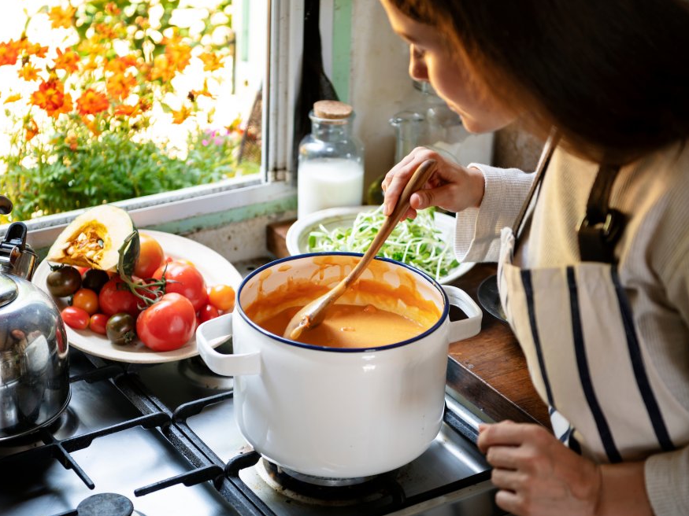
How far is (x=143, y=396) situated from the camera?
1100 mm

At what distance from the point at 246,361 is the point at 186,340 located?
1.06 feet

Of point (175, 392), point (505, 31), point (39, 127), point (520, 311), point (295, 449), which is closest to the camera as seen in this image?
point (505, 31)

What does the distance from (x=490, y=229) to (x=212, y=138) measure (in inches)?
25.4

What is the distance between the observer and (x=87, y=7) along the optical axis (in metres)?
1.56

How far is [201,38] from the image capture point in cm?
161

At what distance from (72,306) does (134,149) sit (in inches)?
13.9

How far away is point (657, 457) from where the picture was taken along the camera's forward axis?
720 millimetres

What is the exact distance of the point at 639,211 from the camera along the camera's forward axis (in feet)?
2.21

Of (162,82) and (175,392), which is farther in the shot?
(162,82)

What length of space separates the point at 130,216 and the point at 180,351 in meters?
0.24

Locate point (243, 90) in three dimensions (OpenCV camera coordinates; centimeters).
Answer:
(-18, -29, 157)

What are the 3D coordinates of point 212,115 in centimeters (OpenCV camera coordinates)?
(-23, -25, 155)

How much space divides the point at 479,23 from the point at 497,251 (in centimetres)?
50

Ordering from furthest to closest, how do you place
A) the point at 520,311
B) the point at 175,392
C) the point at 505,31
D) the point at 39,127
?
the point at 39,127, the point at 175,392, the point at 520,311, the point at 505,31

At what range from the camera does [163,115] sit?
5.06 feet

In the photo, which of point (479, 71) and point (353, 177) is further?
point (353, 177)

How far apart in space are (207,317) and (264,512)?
40cm

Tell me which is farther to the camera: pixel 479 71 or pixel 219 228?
pixel 219 228

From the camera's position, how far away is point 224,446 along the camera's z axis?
1.05 metres

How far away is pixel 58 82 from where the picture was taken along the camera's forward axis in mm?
1357

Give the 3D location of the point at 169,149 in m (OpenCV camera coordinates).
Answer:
(-0.29, -0.18, 1.51)

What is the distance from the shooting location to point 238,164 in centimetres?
157
